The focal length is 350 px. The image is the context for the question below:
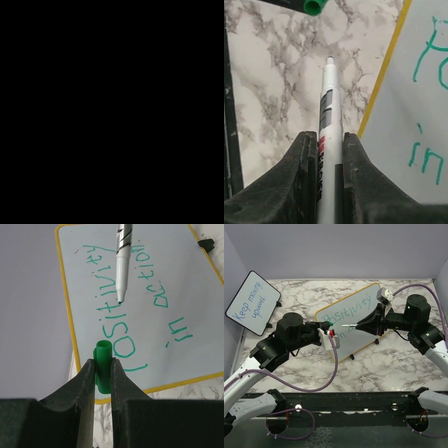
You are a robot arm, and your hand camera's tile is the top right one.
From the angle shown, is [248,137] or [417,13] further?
[248,137]

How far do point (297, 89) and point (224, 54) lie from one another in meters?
0.168

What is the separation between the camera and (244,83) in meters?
0.591

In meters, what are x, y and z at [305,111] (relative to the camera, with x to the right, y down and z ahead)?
(-0.047, -0.002, 0.541)

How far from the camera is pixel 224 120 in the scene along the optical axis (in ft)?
1.841

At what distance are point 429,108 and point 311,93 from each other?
262 millimetres

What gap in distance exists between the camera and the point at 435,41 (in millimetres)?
304

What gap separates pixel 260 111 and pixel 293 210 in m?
0.498

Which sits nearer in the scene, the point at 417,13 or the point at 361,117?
the point at 417,13

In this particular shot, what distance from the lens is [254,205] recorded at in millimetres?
76

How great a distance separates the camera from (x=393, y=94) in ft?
1.140

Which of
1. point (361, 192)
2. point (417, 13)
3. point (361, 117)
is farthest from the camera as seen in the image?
point (361, 117)

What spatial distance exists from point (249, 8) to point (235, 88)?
0.619 feet

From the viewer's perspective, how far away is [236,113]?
1.851 ft

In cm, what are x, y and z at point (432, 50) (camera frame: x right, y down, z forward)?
(8.6, -5.4, 30.8)

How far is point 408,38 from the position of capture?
320 mm

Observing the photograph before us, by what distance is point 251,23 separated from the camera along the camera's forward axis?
662mm

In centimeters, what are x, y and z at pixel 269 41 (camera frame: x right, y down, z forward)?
(-11.8, -12.7, 62.9)

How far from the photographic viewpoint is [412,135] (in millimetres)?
345

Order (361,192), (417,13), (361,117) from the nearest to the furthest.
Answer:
1. (361,192)
2. (417,13)
3. (361,117)

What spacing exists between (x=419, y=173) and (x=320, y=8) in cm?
21.1

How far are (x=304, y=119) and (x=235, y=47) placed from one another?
0.213 meters
